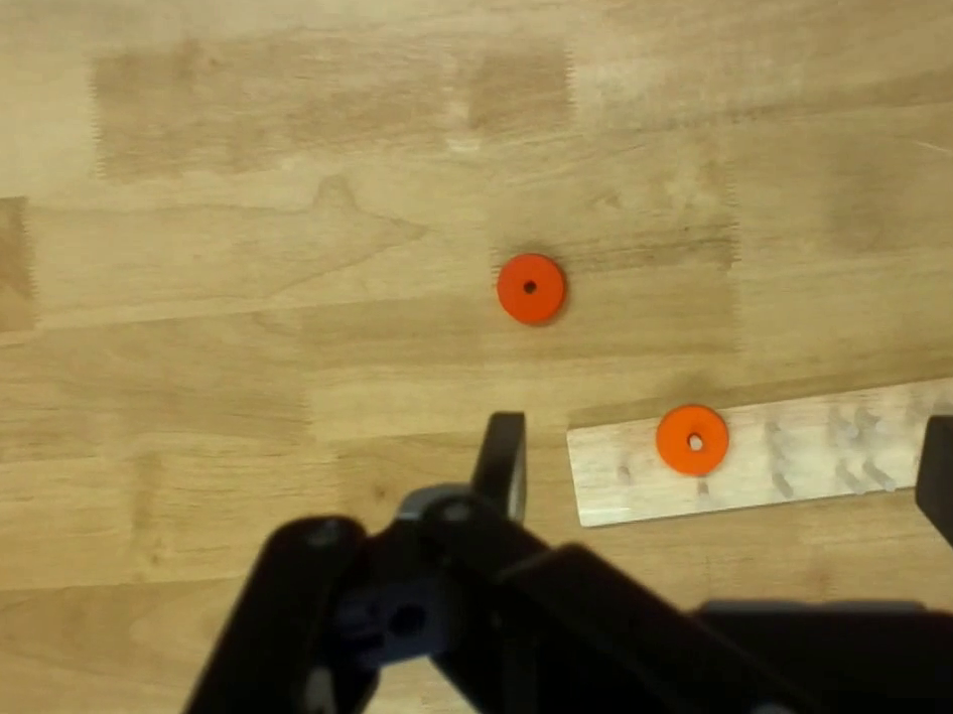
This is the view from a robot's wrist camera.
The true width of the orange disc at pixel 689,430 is 4 cm.
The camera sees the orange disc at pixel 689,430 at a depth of 39 cm.
